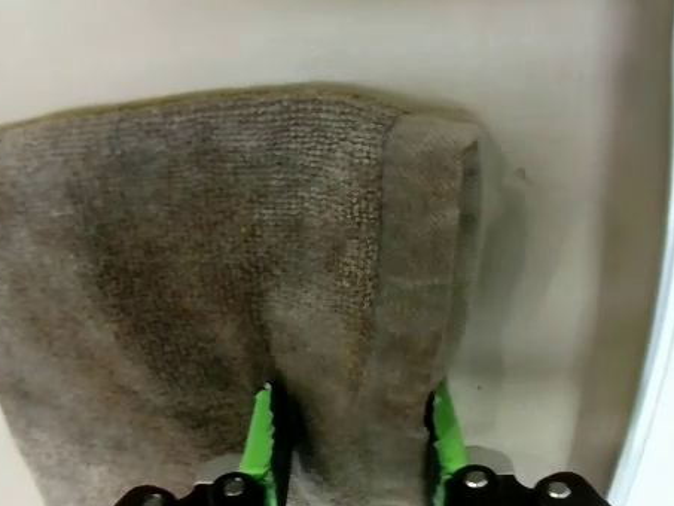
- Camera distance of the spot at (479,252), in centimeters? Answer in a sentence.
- Measured from the camera, the spot at (479,252) is 13.4 centimeters away.
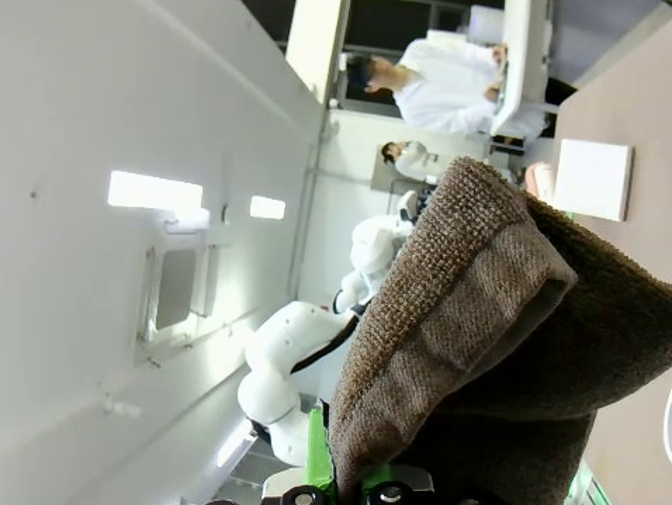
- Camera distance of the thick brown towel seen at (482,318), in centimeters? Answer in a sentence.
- Measured from the camera, the thick brown towel seen at (482,318) is 9.4 centimeters away.
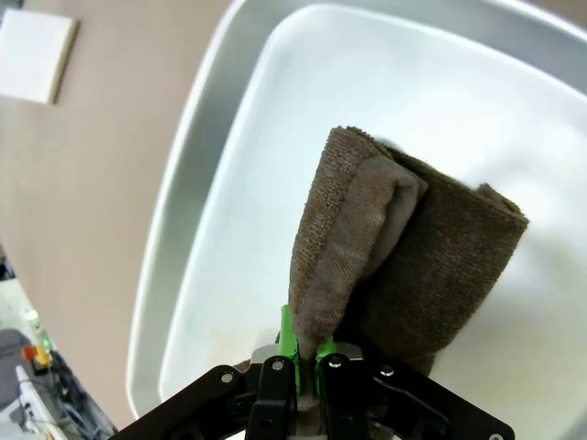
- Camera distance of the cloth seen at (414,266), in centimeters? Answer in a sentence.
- Measured from the camera, the cloth seen at (414,266) is 10.6 centimeters away.
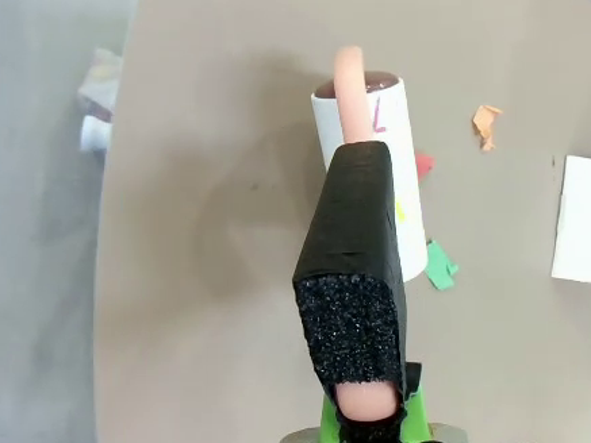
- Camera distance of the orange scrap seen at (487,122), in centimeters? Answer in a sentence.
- Measured from the camera, the orange scrap seen at (487,122) is 32.0 centimeters away.
